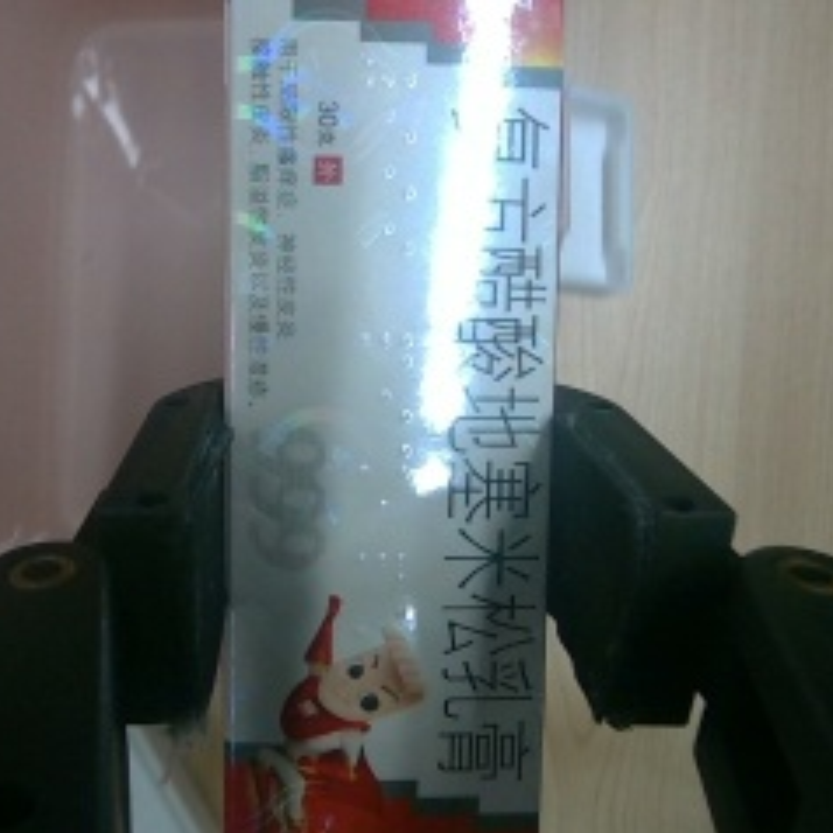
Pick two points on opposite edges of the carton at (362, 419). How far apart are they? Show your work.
Real span ≈ 3.9 cm
Edge pixels: (227, 417), (552, 422)
Apparent span = sqrt((552 - 227)^2 + (422 - 417)^2) = 325 px
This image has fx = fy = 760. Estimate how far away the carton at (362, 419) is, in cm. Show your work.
Depth = focal length * real span / apparent span = 760 * 3.9 / 325 = 9.1 cm
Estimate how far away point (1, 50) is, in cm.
30.4
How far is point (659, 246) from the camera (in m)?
0.280
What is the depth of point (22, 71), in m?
0.303
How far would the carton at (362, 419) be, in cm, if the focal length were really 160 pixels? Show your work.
Depth = focal length * real span / apparent span = 160 * 3.9 / 325 = 1.9 cm
